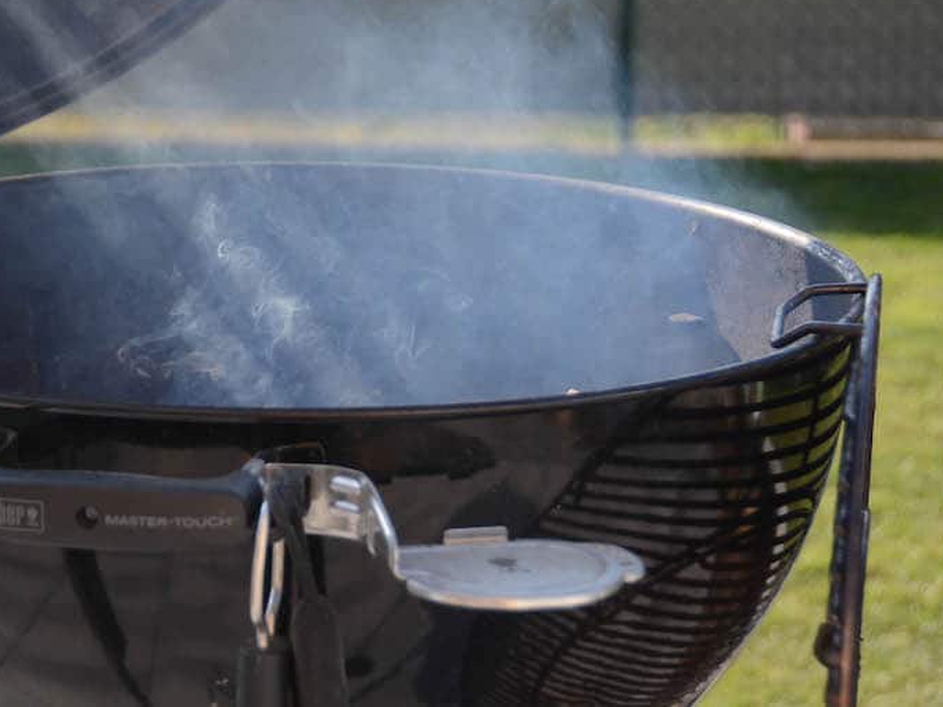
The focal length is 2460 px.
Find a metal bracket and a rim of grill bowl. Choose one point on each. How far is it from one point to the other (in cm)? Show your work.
Metal bracket: pixel (465, 552), depth ≈ 111.4 cm
Rim of grill bowl: pixel (308, 411), depth ≈ 113.3 cm
Gap in the image plane ≈ 9.5 cm
Depth gap = 113.3 − 111.4 = 1.9 cm
Total distance = √(gap in the image plane² + depth gap²) = √(9.5² + 1.9²) = 9.7 cm
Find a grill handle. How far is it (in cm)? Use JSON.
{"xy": [99, 506], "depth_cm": 110.7}
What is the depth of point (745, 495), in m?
1.21
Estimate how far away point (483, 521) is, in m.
1.16
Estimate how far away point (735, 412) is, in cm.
118.5
